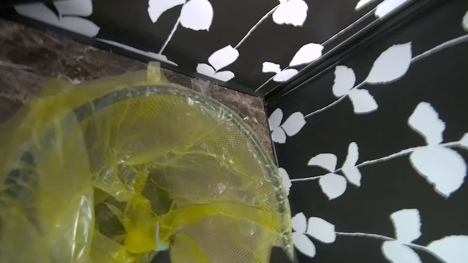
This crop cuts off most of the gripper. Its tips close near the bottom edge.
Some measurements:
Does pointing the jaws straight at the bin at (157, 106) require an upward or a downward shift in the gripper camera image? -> Up.
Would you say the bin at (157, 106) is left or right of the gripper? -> Left.
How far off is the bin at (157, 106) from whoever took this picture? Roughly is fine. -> About 18 cm.
